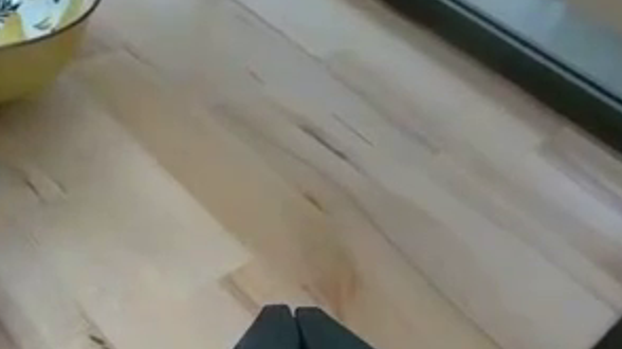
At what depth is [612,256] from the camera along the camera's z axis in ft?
1.075

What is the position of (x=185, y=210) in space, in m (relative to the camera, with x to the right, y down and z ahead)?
(-0.053, 0.015, 0.285)

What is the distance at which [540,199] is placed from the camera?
13.70 inches

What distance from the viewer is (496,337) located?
0.275 m

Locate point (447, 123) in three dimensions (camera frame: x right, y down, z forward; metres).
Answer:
(0.071, -0.026, 0.379)

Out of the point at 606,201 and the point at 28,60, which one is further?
the point at 606,201

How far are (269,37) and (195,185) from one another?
13.7 cm

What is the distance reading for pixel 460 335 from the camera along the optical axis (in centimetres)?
27.1

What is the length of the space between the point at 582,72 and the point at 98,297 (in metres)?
0.303

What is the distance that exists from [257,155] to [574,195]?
15.9cm

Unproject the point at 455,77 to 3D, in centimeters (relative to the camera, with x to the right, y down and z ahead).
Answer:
(8.2, -5.6, 41.7)

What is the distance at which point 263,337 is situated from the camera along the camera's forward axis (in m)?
0.092

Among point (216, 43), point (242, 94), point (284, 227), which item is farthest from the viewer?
point (216, 43)

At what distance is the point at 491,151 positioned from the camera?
1.212 feet

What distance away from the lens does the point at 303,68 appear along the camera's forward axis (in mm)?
386

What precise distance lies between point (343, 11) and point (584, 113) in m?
0.154

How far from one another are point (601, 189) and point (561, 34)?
0.388 feet

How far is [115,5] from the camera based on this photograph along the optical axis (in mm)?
391

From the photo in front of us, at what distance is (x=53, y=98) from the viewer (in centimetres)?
31.8

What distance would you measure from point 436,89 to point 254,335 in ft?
1.071

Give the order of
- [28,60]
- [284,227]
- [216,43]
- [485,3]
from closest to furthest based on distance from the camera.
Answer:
[28,60], [284,227], [216,43], [485,3]

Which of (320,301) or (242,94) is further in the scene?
(242,94)
